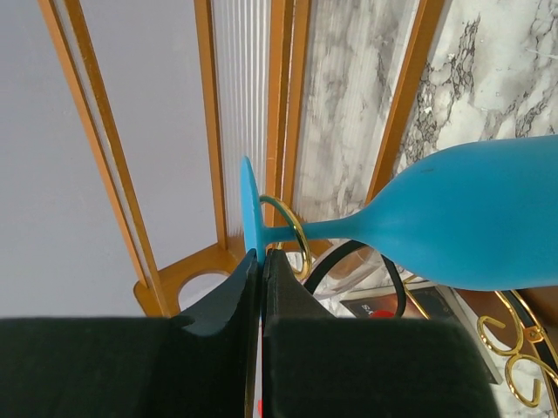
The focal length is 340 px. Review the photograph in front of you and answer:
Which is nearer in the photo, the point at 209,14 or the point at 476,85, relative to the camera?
the point at 476,85

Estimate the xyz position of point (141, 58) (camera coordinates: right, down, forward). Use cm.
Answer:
(-20.0, -22.0, 48.2)

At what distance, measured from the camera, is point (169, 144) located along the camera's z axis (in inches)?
22.71

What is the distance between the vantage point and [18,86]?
41.4 centimetres

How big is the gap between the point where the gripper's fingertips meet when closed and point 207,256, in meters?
0.421

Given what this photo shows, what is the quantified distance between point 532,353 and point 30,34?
644 millimetres

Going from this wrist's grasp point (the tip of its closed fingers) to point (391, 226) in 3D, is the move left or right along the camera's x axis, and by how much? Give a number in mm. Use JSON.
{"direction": "right", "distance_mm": 54}

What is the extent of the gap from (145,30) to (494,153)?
482mm

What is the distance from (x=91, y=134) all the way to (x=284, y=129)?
0.639 ft

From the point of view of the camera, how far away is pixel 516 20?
0.271 metres

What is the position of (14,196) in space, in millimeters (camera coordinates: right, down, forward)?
(-372, -24, 470)

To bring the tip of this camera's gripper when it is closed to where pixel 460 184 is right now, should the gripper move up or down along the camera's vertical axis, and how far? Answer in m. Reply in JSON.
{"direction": "up", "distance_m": 0.031}

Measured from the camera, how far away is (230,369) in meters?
0.053

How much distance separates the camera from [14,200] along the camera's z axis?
47.3 cm

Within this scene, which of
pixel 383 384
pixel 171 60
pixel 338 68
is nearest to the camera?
pixel 383 384

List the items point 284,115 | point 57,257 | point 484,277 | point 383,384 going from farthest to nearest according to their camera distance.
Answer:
point 57,257, point 284,115, point 484,277, point 383,384

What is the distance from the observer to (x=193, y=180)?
25.34 inches

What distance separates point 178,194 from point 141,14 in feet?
0.971

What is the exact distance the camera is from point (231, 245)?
0.561 m

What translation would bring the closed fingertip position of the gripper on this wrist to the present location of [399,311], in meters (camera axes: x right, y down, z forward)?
(0.108, 0.065, 0.143)

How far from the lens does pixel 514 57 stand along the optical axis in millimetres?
281

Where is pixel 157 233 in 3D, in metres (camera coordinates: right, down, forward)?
(-0.239, 0.039, 0.653)

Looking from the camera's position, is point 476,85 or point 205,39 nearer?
point 476,85

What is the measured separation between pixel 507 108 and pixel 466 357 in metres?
0.341

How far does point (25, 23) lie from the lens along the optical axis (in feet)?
1.280

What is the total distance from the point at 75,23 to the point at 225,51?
0.531 ft

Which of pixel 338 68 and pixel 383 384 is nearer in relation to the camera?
pixel 383 384
